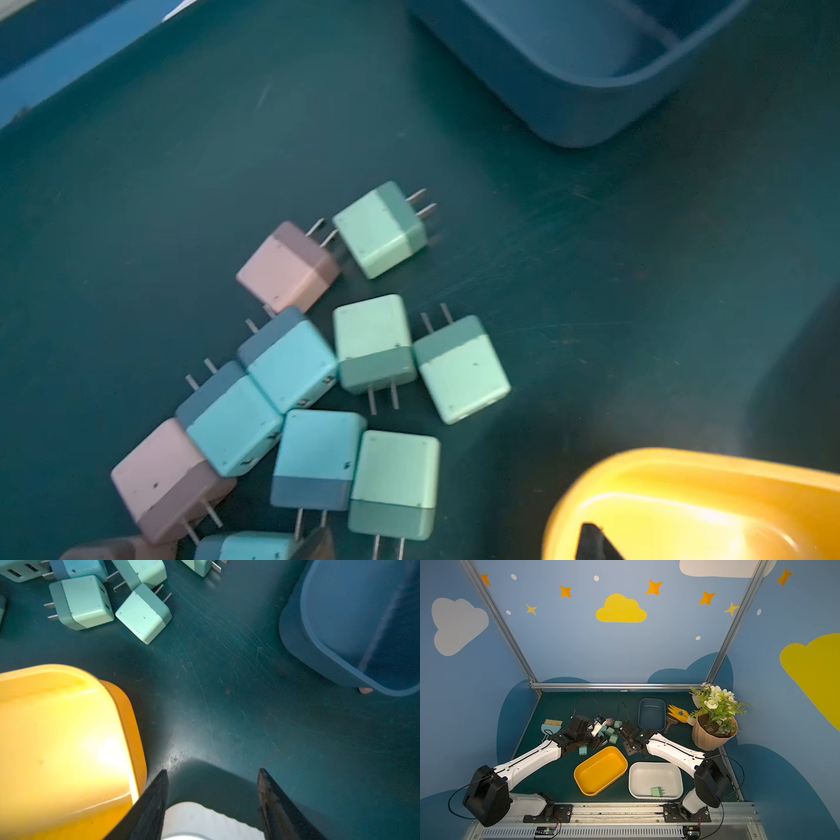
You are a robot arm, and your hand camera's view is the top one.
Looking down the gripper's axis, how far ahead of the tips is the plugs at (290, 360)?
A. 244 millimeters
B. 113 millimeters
B
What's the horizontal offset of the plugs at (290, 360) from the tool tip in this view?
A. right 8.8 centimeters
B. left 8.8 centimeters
B
